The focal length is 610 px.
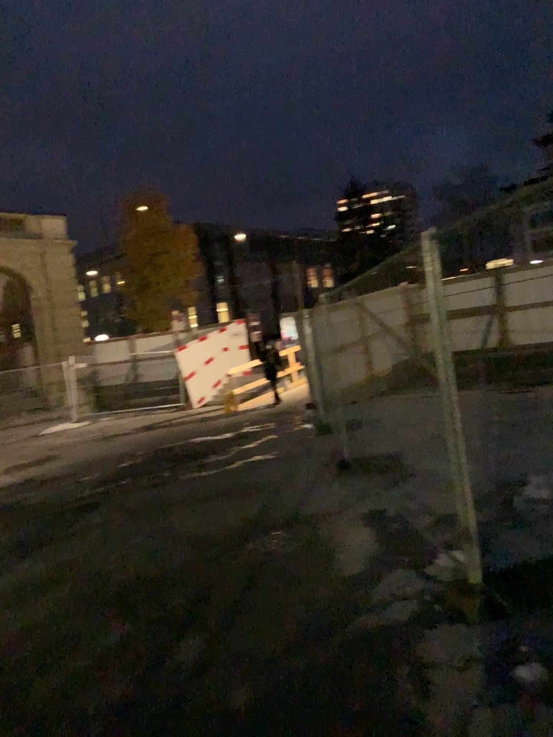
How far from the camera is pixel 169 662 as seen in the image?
3.08m

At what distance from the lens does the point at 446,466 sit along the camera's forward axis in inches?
137

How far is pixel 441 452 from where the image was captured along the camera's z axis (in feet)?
12.2

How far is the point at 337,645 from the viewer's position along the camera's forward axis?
300cm

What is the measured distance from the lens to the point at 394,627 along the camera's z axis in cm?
311

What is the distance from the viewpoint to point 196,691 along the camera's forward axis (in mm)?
2793

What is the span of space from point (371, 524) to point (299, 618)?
150cm

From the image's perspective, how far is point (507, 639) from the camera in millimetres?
2832

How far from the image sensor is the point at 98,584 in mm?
4332

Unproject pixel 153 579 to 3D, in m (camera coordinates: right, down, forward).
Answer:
(-0.86, 1.53, 4.30)

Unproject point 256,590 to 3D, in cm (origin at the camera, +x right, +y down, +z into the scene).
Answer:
(-12, 145, 387)

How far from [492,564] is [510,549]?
0.34 metres

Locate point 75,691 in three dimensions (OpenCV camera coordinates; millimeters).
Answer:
(-966, 1595, 2955)

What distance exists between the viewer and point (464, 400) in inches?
123
